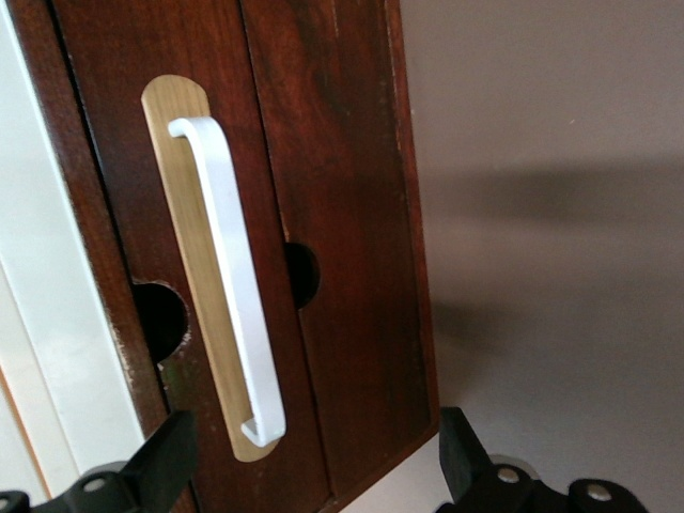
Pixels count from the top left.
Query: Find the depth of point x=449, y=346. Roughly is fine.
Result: 32 cm
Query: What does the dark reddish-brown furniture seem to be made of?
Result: It seems to be made of stained or varnished wood.
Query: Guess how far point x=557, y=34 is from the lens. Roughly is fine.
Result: 20 cm
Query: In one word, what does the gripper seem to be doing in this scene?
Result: Opening
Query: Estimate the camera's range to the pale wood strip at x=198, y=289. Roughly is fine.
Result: 20 cm
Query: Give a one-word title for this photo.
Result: Handle
